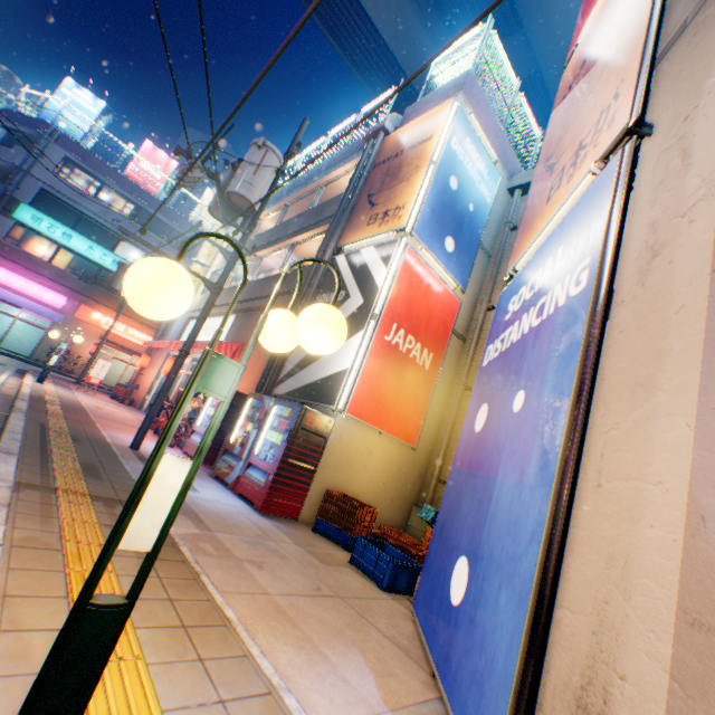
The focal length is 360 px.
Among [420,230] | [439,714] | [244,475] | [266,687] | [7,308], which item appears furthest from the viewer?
[7,308]

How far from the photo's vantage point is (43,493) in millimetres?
3744

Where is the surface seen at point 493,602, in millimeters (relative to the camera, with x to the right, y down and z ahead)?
(901, 1628, 2373)

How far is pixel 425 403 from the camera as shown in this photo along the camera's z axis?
30.5 feet

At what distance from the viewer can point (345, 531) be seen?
6938 millimetres

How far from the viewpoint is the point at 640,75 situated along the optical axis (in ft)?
10.1

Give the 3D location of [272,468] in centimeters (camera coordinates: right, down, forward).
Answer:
(-160, 208, 669)

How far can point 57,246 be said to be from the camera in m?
26.7

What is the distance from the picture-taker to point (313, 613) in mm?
3367

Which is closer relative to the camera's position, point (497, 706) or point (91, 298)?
point (497, 706)

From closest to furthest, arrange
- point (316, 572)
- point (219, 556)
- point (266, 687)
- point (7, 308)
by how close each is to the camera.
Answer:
point (266, 687) → point (219, 556) → point (316, 572) → point (7, 308)

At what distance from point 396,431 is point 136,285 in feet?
25.0

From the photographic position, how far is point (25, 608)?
2.07m

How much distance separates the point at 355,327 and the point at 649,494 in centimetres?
666

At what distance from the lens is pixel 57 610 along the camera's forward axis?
2152 millimetres

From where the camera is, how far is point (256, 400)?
339 inches

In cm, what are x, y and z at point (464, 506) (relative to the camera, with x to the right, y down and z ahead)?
(108, 151, 361)

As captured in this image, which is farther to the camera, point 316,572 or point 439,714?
point 316,572

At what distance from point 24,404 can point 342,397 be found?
23.7 feet

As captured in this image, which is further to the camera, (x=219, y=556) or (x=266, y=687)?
(x=219, y=556)

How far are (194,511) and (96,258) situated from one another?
30400 millimetres

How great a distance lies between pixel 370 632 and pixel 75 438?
6.46m

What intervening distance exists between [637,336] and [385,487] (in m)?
7.16
